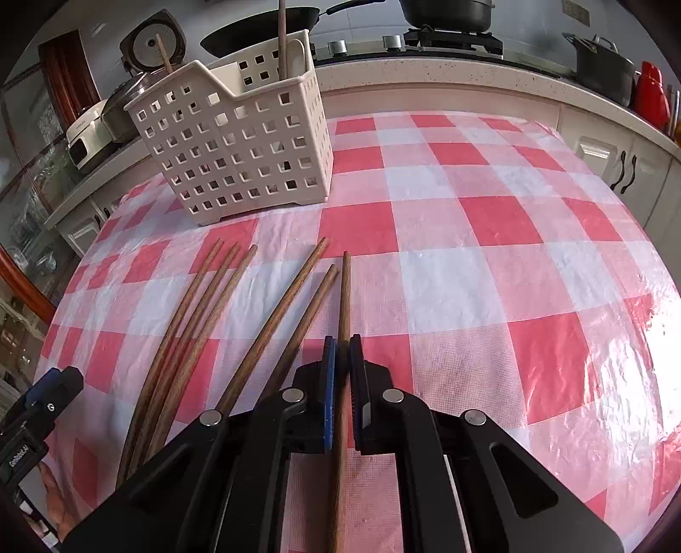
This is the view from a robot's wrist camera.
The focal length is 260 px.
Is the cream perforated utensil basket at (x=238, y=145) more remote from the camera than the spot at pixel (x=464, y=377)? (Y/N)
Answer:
Y
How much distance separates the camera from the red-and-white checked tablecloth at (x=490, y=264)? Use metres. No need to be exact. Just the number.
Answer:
0.15
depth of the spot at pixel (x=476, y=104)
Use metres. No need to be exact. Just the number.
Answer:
0.31
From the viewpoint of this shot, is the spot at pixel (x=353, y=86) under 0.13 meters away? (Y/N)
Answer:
N
